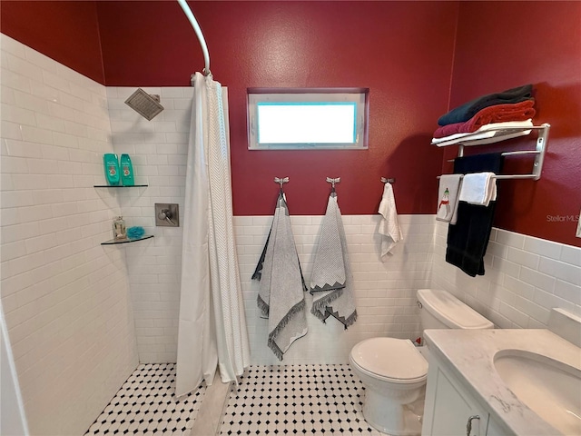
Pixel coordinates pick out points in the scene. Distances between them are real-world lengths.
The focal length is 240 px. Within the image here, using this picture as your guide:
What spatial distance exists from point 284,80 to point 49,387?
211 centimetres

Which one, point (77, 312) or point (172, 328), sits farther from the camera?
point (172, 328)

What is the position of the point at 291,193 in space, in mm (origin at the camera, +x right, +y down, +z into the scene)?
(10, -169, 1692)

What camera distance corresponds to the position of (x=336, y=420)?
1.47 metres

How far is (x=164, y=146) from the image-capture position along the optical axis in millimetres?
1615

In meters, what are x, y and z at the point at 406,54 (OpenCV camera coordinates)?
(0.75, -1.06, 1.56)

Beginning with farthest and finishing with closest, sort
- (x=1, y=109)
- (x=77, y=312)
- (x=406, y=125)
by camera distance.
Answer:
(x=406, y=125) > (x=77, y=312) > (x=1, y=109)

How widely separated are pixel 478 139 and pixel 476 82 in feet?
1.60

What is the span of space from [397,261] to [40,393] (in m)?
2.13

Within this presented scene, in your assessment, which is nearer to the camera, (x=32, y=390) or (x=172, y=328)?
(x=32, y=390)

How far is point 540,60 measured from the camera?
3.51 ft

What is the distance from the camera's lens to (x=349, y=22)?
1.52 meters

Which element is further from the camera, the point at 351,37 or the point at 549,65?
the point at 351,37

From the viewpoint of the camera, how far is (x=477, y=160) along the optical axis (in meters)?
1.25

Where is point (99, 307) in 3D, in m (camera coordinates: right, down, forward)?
(-1.18, 0.55, 1.48)

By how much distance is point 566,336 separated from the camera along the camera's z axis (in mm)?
964

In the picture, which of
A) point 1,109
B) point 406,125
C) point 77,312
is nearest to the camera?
point 1,109

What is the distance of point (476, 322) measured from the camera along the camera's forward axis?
48.4 inches

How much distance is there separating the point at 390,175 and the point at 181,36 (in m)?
1.65

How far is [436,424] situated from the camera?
963mm

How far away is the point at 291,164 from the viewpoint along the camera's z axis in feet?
5.46

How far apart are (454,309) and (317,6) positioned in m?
1.99

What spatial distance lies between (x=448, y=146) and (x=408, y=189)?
37 centimetres
